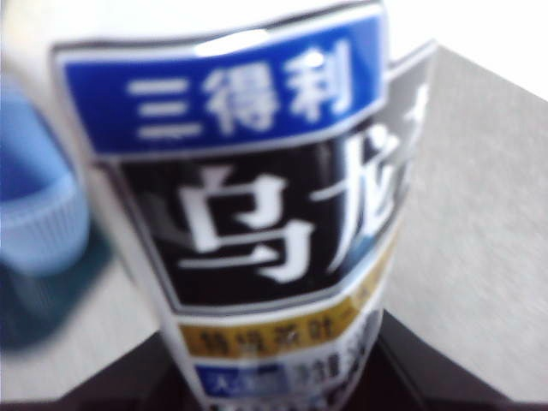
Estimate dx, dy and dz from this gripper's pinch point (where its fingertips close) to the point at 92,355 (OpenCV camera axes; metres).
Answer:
(-0.124, 0.069, 0.130)

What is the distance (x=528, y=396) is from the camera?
356 mm

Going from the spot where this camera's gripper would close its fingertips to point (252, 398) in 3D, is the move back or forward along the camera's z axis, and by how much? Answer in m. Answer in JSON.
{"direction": "back", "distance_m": 0.061}

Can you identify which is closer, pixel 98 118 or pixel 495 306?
pixel 98 118

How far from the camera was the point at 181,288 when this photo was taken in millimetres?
53

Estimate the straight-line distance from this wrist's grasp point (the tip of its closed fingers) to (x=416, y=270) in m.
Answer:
0.288

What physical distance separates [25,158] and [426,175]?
386mm

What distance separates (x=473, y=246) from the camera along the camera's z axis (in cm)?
41.8

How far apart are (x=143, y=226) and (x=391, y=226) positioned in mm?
186

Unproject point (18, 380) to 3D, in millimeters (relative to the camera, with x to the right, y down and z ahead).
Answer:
(-160, 108, 234)

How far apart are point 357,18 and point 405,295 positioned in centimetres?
29.3

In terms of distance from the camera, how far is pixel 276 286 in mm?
52

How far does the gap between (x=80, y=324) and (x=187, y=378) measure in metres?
0.224

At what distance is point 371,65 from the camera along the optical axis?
0.133m

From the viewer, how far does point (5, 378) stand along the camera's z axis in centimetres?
23.2

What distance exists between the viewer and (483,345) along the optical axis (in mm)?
363

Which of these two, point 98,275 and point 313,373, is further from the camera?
point 98,275

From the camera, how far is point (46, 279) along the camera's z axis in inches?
10.22

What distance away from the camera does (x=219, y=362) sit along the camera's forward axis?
6.3 cm

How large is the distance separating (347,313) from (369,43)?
9.7 centimetres

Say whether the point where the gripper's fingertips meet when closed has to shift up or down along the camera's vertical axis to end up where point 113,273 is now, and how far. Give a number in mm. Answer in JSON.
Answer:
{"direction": "down", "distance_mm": 21}

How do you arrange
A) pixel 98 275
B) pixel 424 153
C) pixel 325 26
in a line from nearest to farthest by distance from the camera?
pixel 325 26
pixel 98 275
pixel 424 153

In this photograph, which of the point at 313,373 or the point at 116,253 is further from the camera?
the point at 116,253

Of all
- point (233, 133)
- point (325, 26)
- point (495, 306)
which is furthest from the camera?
point (495, 306)

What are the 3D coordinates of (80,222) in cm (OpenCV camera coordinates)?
(-11.5, 1.0, 22.3)

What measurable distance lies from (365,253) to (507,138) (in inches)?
22.48

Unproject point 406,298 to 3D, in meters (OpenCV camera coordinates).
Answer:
(0.116, 0.087, 0.358)
